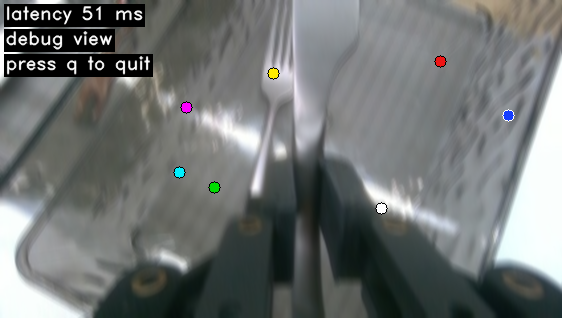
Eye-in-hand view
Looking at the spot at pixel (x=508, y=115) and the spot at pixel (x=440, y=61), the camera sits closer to the spot at pixel (x=508, y=115).
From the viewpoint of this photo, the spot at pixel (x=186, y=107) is 19cm away.
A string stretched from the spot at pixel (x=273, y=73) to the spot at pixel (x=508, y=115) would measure 13cm.
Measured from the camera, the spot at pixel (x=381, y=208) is 18cm away.
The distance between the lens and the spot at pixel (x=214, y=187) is 18cm.
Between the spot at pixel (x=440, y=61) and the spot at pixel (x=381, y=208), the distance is 11cm.
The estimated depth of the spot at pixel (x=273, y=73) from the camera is 19cm.
